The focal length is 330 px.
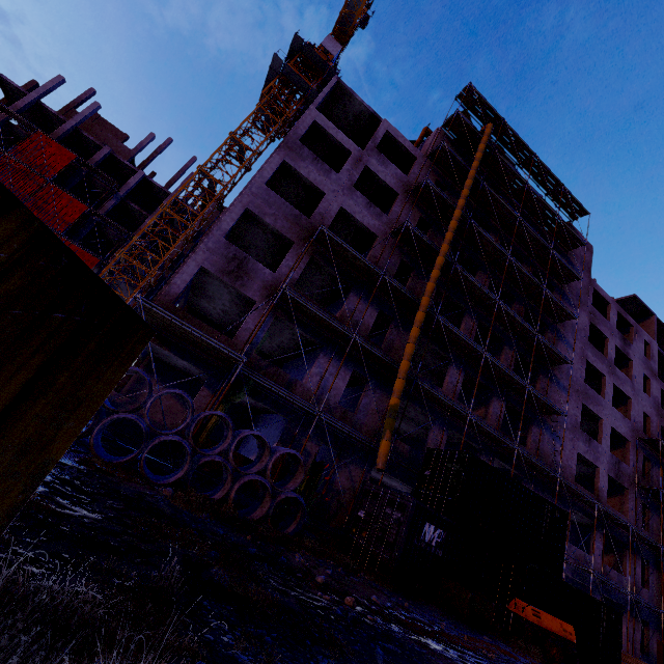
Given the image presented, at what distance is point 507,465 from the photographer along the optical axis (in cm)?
2088

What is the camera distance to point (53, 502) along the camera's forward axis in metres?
4.52

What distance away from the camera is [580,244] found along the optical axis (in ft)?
94.7

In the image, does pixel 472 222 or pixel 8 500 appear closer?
pixel 8 500

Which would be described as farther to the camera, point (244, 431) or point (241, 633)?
point (244, 431)

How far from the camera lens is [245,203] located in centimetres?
1661

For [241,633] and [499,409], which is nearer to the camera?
[241,633]

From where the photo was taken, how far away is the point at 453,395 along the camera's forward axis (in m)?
19.8

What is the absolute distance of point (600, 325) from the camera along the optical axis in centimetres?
3006

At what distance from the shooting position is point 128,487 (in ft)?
23.0

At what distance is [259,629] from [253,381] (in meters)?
10.9

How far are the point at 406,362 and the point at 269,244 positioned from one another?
10414mm

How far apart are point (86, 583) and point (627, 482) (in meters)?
36.1

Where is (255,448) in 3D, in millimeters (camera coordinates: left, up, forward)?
(4192, -6416, 18250)

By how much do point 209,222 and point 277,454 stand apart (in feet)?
138

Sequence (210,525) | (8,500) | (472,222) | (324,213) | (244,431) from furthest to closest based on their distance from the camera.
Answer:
(472,222)
(324,213)
(244,431)
(210,525)
(8,500)

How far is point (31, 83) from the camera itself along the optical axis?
3875 cm

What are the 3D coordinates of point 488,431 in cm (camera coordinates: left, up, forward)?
(-894, -567, 1902)

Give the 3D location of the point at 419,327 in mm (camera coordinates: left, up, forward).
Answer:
(-4419, 235, 16734)

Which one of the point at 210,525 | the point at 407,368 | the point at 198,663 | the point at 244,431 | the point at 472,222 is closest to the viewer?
the point at 198,663

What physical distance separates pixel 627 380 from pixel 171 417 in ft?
124

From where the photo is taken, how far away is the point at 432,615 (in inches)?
359

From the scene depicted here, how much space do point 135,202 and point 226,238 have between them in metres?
29.6
